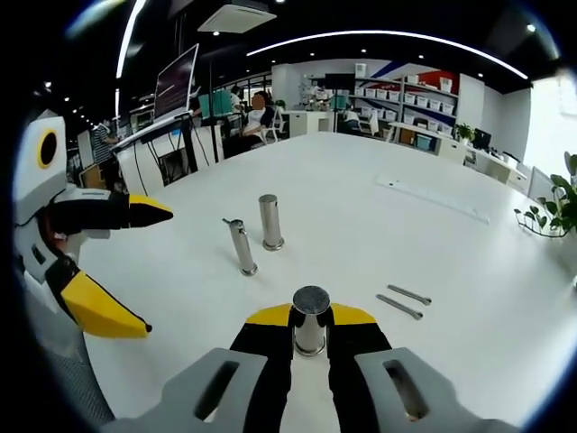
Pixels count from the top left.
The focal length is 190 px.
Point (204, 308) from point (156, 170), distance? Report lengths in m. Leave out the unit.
1.902

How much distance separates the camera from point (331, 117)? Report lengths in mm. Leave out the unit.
3704

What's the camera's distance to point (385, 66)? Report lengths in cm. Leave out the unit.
369.2

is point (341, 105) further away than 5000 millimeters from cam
No.

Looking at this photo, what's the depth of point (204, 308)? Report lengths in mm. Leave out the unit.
153

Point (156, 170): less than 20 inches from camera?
No.

